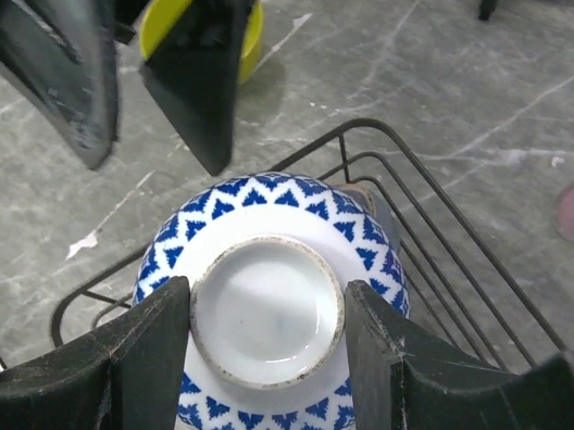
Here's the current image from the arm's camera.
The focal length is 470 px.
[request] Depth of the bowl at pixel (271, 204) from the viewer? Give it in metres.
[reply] 0.165 metres.
